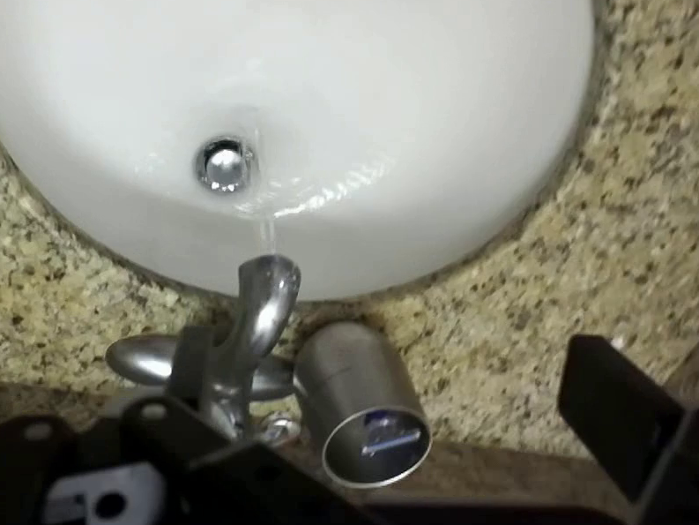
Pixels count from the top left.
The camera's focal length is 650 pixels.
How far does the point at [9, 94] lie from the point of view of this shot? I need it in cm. 38.2 cm
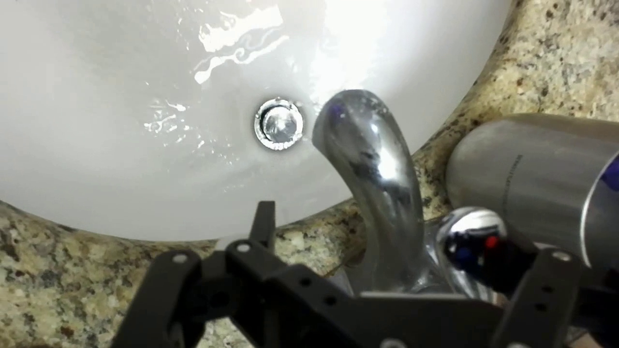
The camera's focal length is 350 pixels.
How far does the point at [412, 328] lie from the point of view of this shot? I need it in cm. 8.1 cm
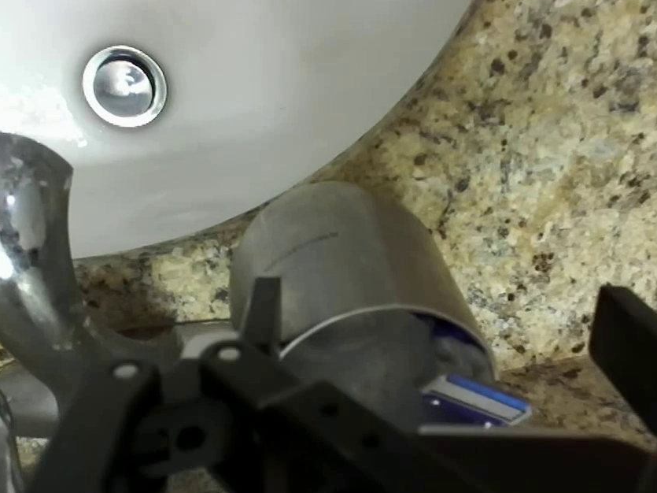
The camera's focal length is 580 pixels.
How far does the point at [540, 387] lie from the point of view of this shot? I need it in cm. 31.5 cm
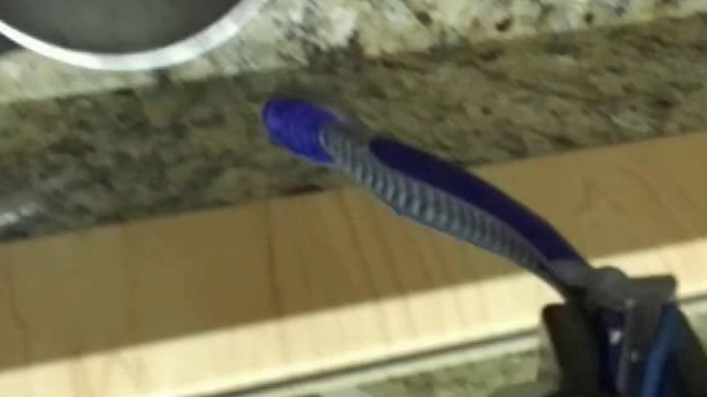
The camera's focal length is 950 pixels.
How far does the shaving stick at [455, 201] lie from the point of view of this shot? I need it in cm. 17.4 cm
